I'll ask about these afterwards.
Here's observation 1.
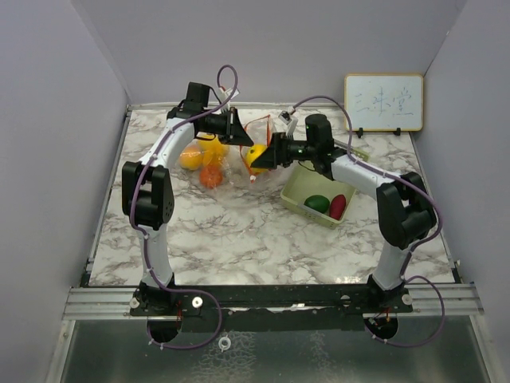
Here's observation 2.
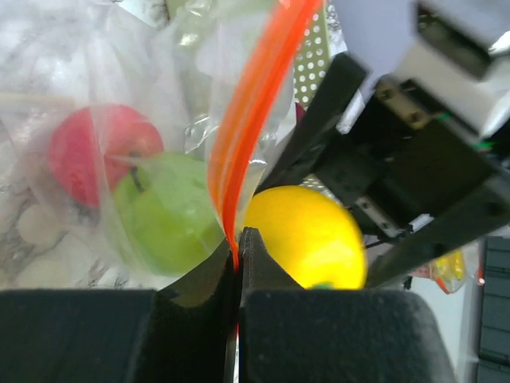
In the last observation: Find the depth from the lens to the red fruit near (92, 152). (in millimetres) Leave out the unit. 249
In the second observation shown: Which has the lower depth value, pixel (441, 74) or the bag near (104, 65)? pixel (441, 74)
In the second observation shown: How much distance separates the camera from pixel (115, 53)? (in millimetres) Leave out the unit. 283
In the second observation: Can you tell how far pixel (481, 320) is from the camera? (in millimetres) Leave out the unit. 2089
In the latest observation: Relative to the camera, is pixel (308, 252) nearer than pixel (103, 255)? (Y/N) Y.
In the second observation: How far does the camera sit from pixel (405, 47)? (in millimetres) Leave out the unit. 659
